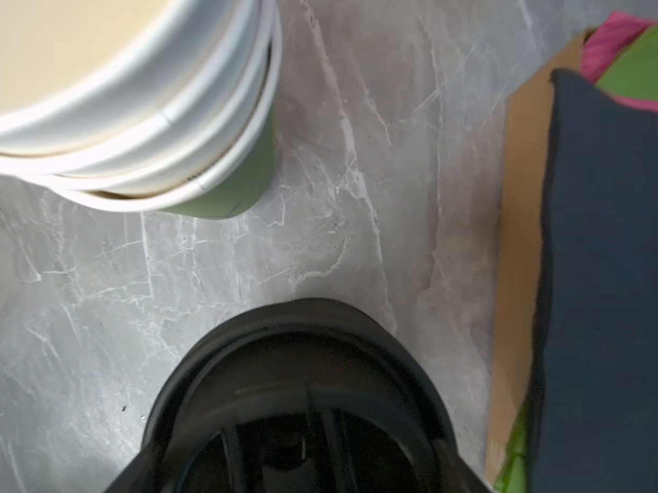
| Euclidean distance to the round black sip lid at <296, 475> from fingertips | 1.4 cm |
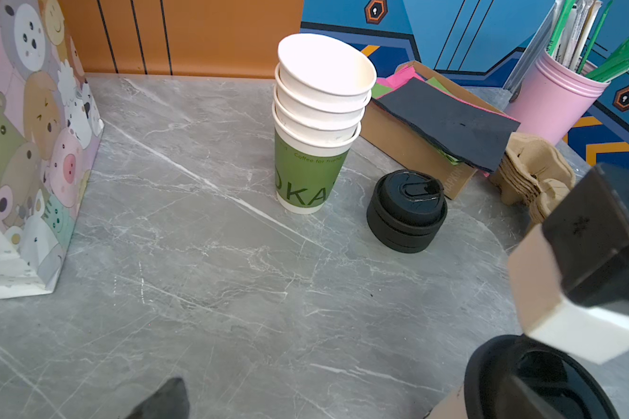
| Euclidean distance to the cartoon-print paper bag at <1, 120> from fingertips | 26.0 cm |
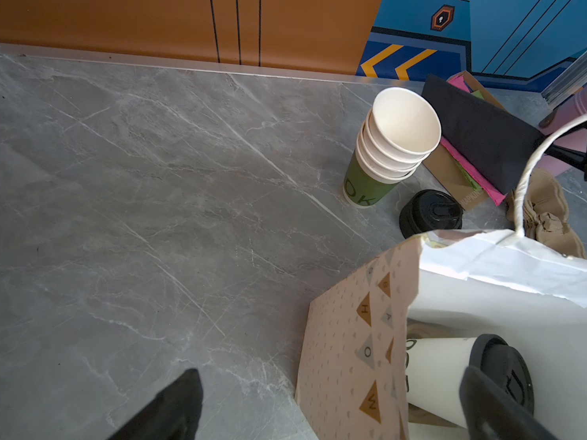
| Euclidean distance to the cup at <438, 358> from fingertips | 21.5 cm |
